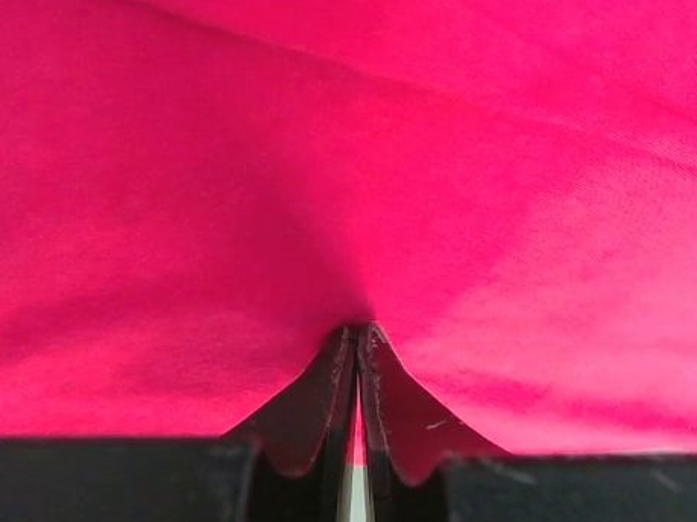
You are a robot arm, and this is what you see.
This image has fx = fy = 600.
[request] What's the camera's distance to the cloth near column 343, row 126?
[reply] It's 4.6 inches away.
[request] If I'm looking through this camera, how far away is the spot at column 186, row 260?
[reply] The depth is 4.8 inches.
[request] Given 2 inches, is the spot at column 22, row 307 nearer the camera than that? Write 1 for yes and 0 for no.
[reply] 0
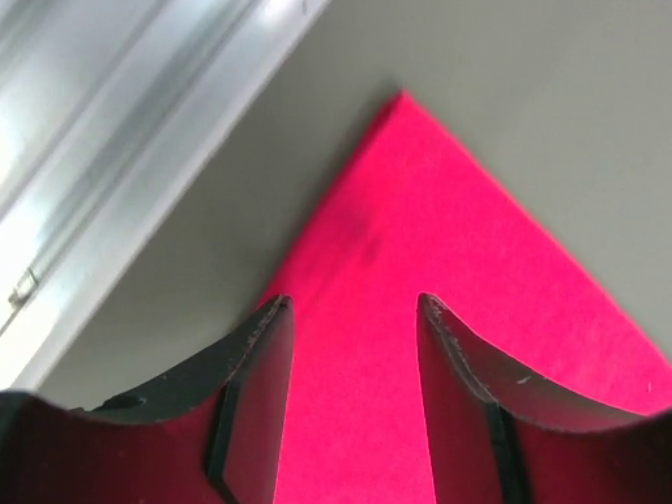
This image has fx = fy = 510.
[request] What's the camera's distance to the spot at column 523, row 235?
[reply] It's 7.5 inches away.
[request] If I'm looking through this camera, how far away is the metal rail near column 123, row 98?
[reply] The depth is 5.4 inches.
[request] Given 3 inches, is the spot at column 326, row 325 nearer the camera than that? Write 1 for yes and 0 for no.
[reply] 0
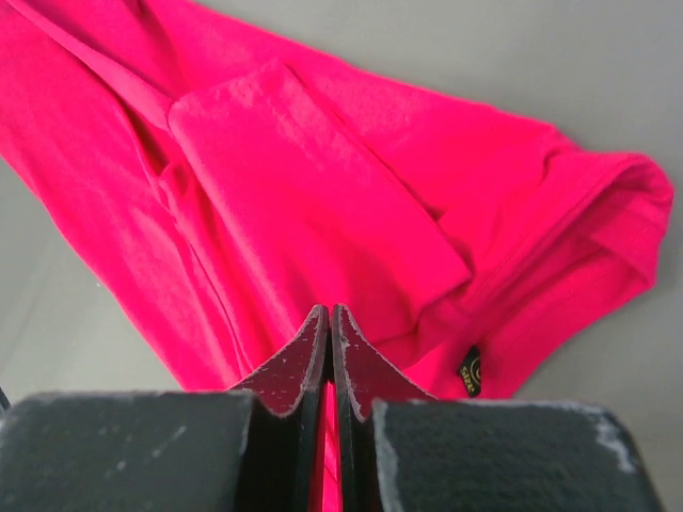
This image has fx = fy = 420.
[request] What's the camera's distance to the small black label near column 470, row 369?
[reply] It's 7.2 inches away.
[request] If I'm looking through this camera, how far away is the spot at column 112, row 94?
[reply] The depth is 12.5 inches.
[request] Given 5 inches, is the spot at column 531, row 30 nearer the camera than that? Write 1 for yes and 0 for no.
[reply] 0
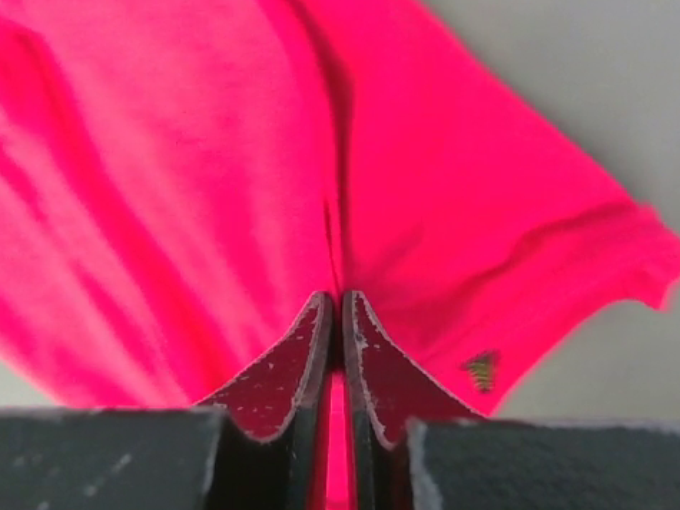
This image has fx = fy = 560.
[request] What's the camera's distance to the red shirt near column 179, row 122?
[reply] It's 7.8 inches away.
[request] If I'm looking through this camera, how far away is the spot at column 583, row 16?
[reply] The depth is 7.4 inches.
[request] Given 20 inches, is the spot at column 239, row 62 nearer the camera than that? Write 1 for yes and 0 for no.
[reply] 1
